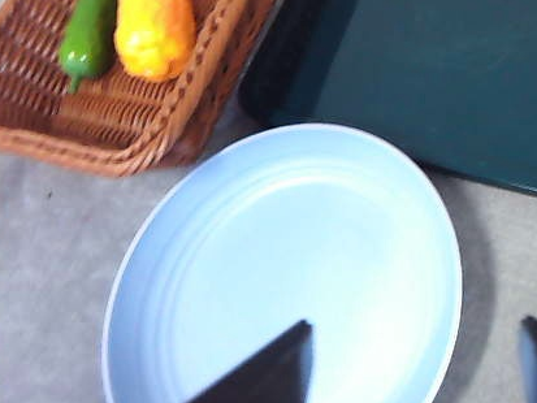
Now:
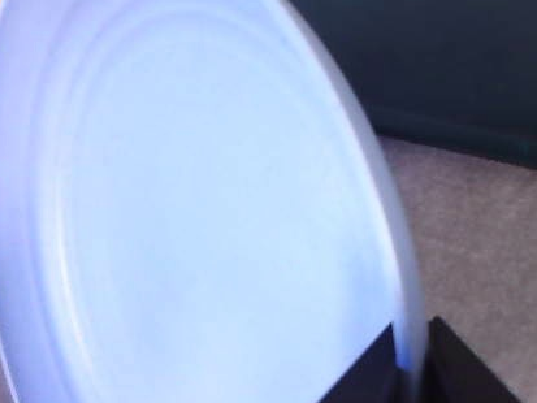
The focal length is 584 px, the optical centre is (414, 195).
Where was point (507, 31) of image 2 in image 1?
out of view
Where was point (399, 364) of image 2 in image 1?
on the gripper
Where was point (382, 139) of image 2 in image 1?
[461, 183]
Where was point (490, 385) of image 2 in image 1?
on the gripper
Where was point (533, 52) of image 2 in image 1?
out of view
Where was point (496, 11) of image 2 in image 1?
out of view
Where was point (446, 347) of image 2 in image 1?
on the gripper
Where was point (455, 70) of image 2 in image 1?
[530, 124]
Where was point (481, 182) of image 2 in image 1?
out of view
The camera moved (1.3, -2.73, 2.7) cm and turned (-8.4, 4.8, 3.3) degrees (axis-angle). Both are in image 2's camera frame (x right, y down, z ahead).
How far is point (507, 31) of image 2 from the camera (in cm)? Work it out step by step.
Match in image 1: out of view, so can't triangulate
Estimated depth ≈ 28.9 cm
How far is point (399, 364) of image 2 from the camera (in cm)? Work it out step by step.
Match in image 1: it moves with the camera, so can't triangulate
Estimated depth ≈ 9.7 cm
